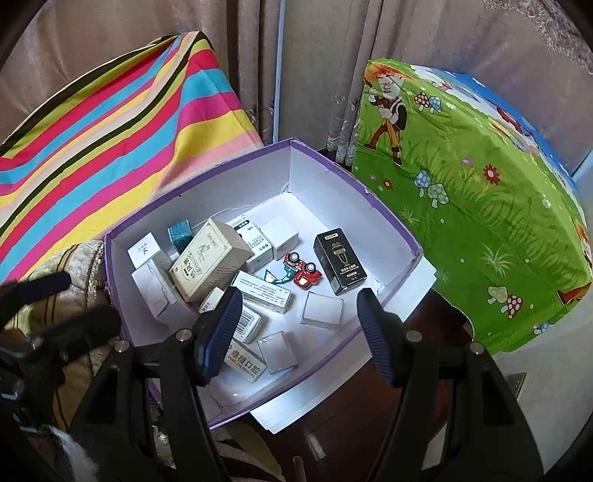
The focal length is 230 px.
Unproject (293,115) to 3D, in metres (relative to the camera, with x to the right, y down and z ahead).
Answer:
(-0.027, -0.472, 0.846)

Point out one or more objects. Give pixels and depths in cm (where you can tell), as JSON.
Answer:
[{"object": "striped cloth", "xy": [111, 141]}, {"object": "green cartoon cloth", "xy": [481, 208], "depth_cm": 34.5}, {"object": "purple-rimmed box", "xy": [385, 215], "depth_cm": 26.1}]

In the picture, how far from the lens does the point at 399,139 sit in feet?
1.492

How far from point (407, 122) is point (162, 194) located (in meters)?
0.475

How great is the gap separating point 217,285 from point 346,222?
0.198 meters

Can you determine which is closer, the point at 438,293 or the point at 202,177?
the point at 202,177

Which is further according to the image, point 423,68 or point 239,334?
point 423,68

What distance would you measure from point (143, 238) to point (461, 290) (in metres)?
0.669

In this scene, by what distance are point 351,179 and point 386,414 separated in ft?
2.857

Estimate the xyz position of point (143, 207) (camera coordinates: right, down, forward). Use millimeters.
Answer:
(-189, -29, 228)

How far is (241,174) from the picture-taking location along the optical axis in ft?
1.007

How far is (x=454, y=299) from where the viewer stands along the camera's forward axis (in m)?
0.499

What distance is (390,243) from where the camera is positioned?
0.889ft

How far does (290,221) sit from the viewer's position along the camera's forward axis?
372mm

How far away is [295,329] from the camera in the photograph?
0.916ft

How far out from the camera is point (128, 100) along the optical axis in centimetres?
40.4

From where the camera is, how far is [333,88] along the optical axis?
84.2 centimetres

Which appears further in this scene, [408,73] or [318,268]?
[408,73]
